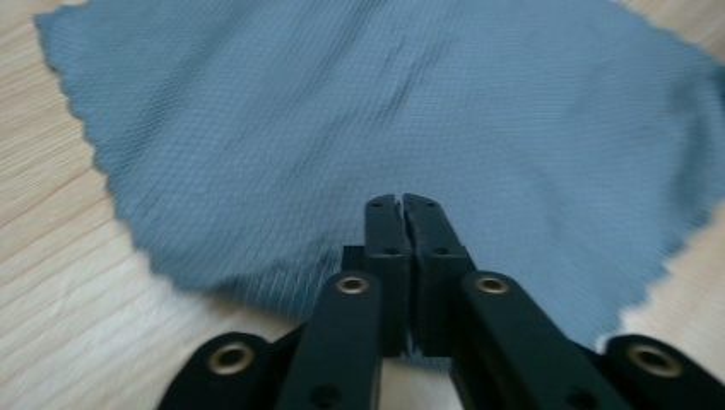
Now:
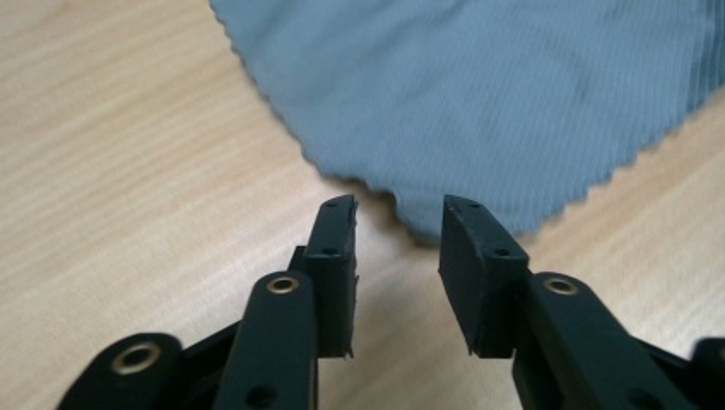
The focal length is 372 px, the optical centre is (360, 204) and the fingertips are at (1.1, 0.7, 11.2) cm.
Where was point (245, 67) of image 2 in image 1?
[115, 197]
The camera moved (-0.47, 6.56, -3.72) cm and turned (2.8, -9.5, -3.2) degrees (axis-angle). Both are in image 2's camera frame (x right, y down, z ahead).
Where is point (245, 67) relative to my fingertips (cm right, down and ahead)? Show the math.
Same point in image 1: (115, 197)
Lens distortion: small
Corrected for the turn = (115, 197) rotated by (-2.8, 9.5, 3.2) degrees = (196, 204)
Disparity in y = 204 - 67 = 137 px
Pixels from centre = 204 - 204 = 0 px
Depth = (focal length * move down - pixels from centre * move ahead) / disparity = (372 * 6.56 - 0 * (-3.72)) / 137 = (2440.32 - 0) / 137 = 2440.32 / 137 = 17.8 cm
Right of the camera = (x - centre x) * depth / focal length = (245 - 360) * 17.8 / 372 = -5.5 cm
Down from the camera = (y - centre y) * depth / focal length = (67 - 204) * 17.8 / 372 = -6.6 cm
Offset = (right, down, depth) - fingertips = (-5.5, -6.6, 17.8) - (1.1, 0.7, 11.2) = (-6.6, -7.3, 6.6) cm
If I closed now, would that point be between the fingertips? no
